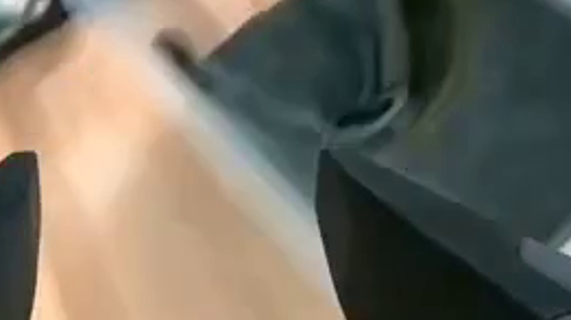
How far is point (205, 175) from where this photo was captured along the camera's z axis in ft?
1.46

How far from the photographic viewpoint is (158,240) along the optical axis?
0.43 metres

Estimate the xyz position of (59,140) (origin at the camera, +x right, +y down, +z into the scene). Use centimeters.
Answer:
(-15.4, -1.2, 47.2)

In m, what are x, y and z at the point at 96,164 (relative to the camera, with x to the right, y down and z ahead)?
(-0.124, 0.004, 0.460)

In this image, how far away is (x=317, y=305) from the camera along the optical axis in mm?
405

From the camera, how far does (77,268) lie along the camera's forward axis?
0.44 m

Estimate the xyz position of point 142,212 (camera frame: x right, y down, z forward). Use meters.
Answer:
(-0.089, 0.033, 0.443)

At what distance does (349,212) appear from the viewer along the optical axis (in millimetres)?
98

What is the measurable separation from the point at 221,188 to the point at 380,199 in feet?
1.16

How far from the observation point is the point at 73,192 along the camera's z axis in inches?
17.95

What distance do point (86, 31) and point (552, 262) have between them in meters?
0.47

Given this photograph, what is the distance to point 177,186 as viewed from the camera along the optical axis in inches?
17.48

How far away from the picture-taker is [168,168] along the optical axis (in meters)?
0.45

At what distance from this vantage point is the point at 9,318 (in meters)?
0.08
